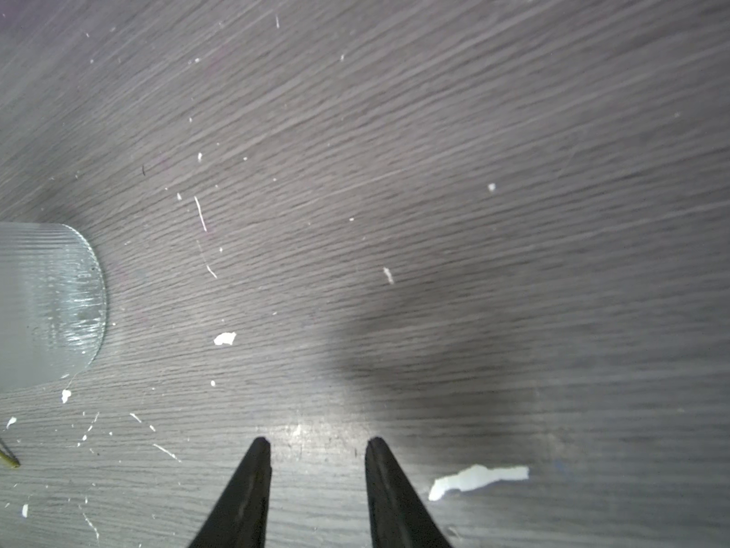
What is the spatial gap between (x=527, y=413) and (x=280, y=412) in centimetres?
9.2

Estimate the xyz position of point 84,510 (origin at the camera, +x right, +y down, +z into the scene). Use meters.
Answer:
(-0.178, 0.141, 0.170)

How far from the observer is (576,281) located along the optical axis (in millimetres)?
101

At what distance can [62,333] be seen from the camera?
5.45 inches

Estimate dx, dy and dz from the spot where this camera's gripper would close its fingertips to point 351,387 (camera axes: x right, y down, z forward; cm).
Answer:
(0.8, -1.0, 2.7)

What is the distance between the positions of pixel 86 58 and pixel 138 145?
2.55 inches

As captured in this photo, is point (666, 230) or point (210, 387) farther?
point (210, 387)

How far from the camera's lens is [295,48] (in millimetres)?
121

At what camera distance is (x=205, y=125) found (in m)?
0.134

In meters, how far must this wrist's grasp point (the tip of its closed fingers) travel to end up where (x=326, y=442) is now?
0.034

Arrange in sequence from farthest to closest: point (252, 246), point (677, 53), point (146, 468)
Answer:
point (146, 468) → point (252, 246) → point (677, 53)

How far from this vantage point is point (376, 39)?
0.112 meters

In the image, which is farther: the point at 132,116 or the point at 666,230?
the point at 132,116

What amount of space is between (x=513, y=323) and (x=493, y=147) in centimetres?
5.3

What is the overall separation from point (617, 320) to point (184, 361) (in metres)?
0.170

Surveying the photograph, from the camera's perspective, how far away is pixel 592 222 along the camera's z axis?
99 millimetres

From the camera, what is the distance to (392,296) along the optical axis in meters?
0.115

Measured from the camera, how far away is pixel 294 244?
0.408 feet

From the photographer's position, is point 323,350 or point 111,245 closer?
point 323,350

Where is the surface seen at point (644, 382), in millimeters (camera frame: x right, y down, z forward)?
(77, 29, 98)

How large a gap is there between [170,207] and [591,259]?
0.170 m

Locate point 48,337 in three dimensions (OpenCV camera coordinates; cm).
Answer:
(-15.9, 3.0, 13.3)

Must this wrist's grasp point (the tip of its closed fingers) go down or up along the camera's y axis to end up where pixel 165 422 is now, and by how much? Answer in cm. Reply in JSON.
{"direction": "down", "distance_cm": 2.2}

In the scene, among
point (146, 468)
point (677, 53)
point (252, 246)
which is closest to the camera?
point (677, 53)

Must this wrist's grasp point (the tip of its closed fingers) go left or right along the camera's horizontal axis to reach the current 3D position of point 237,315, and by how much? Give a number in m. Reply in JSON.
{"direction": "left", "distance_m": 0.044}

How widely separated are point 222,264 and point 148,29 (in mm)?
118

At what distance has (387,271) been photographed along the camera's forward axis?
0.115 meters
